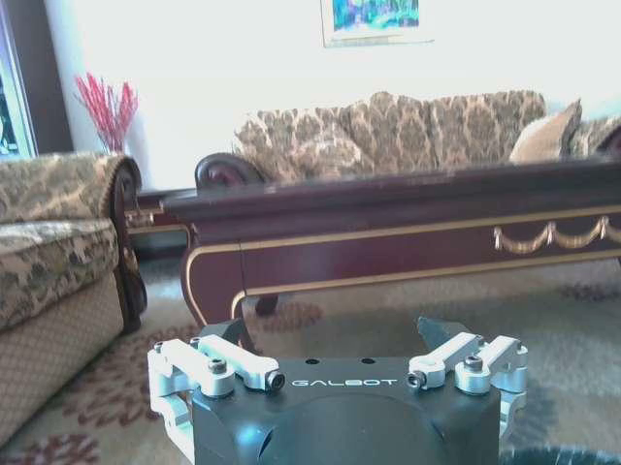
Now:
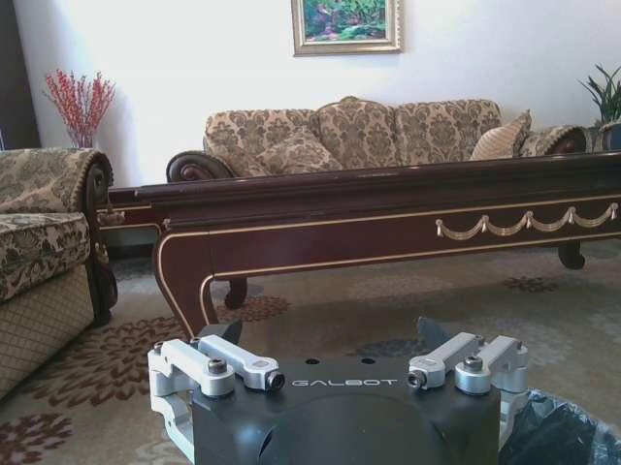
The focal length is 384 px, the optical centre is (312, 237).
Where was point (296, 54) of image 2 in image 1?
[325, 47]
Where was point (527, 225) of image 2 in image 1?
[600, 234]
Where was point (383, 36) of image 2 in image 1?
[416, 25]
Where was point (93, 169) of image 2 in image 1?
[121, 174]
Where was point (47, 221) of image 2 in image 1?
[73, 232]
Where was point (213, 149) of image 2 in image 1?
[242, 150]
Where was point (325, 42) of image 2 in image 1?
[355, 34]
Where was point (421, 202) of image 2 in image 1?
[476, 211]
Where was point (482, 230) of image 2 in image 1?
[547, 241]
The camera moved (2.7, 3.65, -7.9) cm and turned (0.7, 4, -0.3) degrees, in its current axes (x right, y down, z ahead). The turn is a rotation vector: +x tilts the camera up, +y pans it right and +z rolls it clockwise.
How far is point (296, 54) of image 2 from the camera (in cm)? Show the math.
Match in image 1: (325, 47)
Lens distortion: small
Corrected for the turn = (325, 47) rotated by (-0.7, -4, 0.3) degrees = (299, 53)
Disparity in x = 299 - 296 = 3 px, too small to triangulate
Estimated depth ~ 273.5 cm
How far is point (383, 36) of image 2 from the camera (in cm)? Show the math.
Match in image 1: (416, 25)
Lens distortion: small
Corrected for the turn = (416, 25) rotated by (-0.7, -4, 0.3) degrees = (388, 35)
Disparity in x = 388 - 383 = 5 px, too small to triangulate
Estimated depth ~ 278.3 cm
